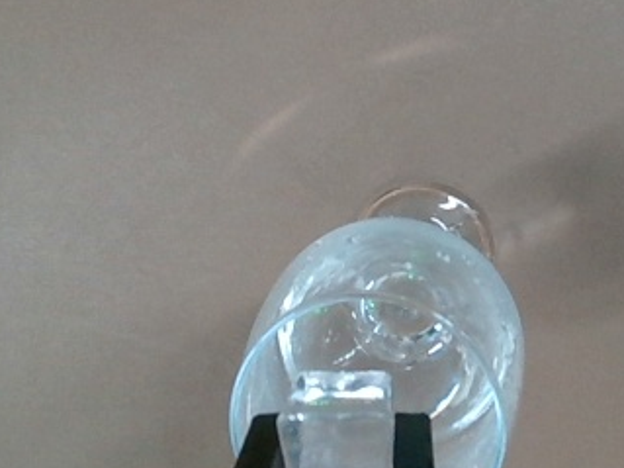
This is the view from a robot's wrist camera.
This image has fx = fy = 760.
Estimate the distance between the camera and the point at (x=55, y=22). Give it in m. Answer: 0.382 m
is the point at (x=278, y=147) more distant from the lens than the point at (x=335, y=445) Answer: yep
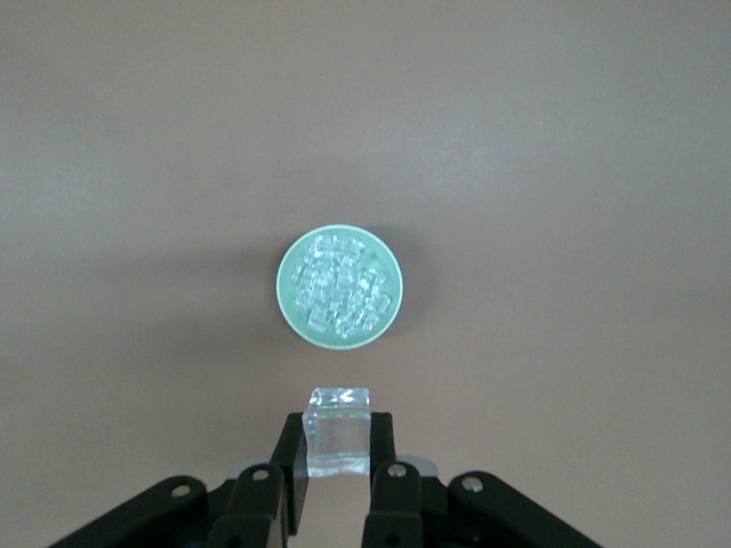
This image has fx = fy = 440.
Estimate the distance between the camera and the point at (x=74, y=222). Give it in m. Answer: 0.514 m
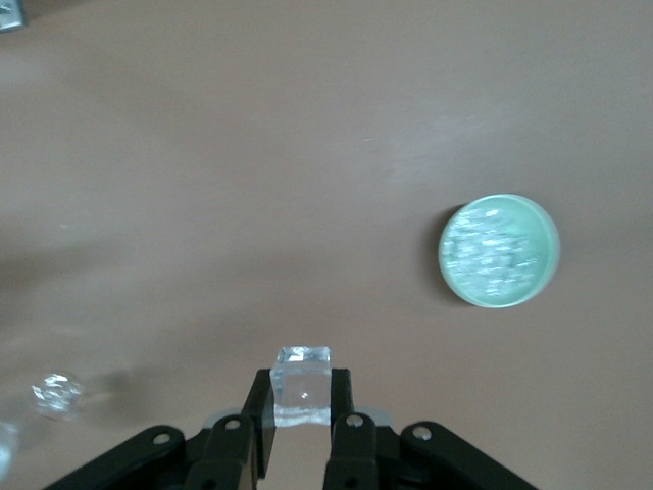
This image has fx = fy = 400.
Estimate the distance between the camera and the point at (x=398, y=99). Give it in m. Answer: 0.498 m
